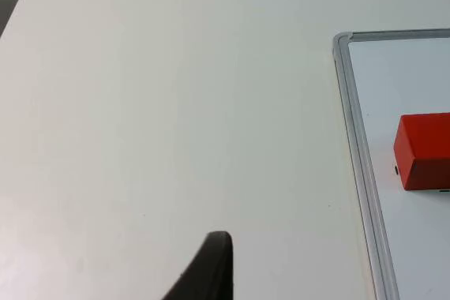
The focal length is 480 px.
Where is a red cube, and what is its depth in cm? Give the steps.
Position in the image: (433, 151)
Edge pixels: (433, 113), (433, 189)
Size in the image = 189 - 113 = 76 px
Real size ~ 6.9 cm
Depth = focal length * real size / size in the image = 480 * 6.9 / 76 = 43.6 cm
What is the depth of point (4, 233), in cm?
43.7
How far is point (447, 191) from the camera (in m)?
0.444
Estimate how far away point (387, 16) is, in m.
0.632
